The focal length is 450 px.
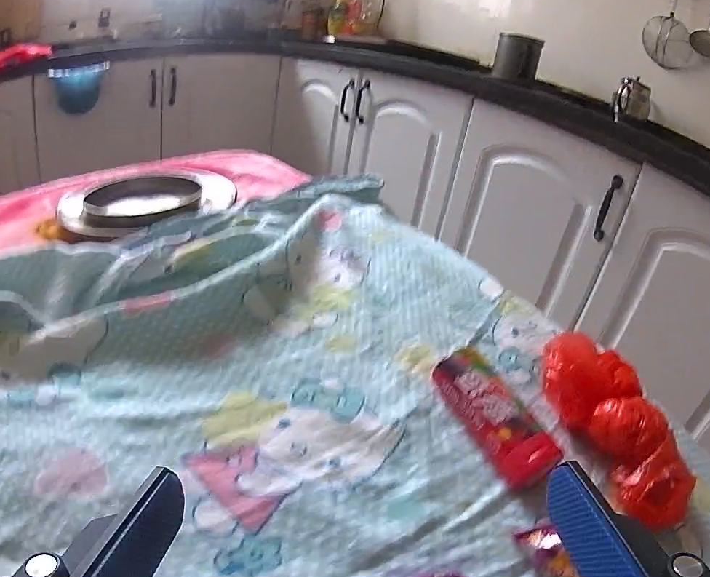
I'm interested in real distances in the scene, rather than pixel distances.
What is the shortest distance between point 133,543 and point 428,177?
3.493ft

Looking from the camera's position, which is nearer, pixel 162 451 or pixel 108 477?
pixel 108 477

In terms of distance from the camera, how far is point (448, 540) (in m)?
0.182

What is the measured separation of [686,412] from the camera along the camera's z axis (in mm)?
634

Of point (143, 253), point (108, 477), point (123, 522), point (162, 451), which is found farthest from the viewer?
point (143, 253)

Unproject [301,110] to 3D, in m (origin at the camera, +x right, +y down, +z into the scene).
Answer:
(-0.176, -0.599, 1.410)

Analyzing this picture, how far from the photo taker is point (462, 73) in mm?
879

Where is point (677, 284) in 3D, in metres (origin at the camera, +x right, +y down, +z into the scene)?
(0.554, -0.027, 0.629)

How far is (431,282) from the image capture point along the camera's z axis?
1.243ft

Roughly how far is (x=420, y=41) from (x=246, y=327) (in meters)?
1.754

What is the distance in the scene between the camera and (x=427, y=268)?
1.307 feet

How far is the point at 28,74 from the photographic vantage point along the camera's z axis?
922mm

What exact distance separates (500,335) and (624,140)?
562 mm

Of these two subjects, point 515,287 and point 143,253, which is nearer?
point 143,253

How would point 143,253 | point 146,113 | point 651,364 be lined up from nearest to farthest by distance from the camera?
point 143,253
point 651,364
point 146,113

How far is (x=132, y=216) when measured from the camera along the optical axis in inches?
14.82

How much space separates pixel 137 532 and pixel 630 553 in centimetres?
10.2

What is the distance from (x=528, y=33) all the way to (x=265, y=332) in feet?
4.873

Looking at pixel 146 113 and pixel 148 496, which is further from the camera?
pixel 146 113

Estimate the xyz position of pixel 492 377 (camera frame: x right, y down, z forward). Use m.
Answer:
(0.081, 0.051, 0.249)

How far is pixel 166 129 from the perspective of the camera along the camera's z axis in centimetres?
131.1

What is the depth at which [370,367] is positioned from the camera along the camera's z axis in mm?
281

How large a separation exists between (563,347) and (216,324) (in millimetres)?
223
